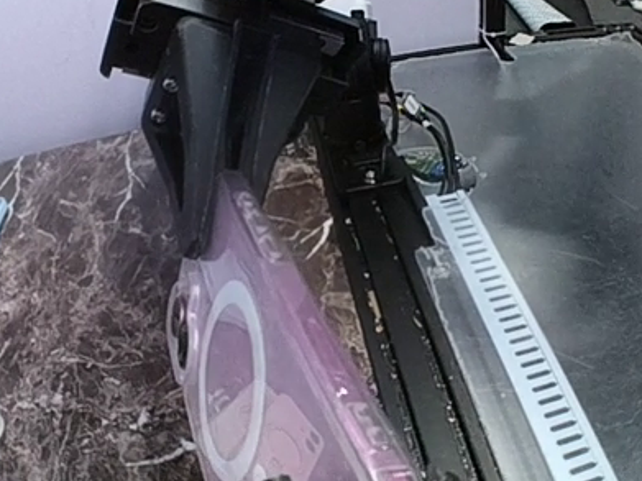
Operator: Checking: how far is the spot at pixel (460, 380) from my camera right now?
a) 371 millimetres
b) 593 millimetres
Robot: a)
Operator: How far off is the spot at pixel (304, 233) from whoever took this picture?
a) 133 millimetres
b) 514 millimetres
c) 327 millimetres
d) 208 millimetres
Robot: b)
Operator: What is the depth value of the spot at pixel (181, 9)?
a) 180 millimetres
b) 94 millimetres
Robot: a)
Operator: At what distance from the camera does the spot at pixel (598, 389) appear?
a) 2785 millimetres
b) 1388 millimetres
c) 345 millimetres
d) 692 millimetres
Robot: c)
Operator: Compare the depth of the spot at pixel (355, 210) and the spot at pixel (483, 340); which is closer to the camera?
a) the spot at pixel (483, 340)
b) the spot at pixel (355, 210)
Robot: a)
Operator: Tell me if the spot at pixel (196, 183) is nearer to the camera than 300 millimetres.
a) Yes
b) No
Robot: a)
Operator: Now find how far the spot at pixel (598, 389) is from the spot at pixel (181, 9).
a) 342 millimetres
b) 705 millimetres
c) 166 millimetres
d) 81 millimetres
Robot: a)
